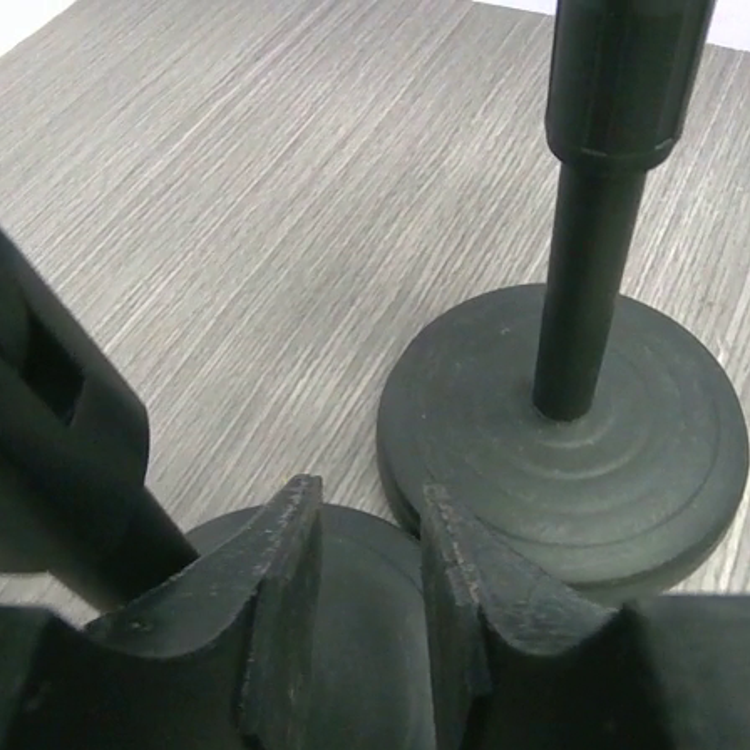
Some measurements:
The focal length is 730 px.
the black stand seen at 591,452 distance from viewpoint: 20.0 centimeters
the black stand seen at 591,452 L-R distance from jaws: right by 6.1 centimeters
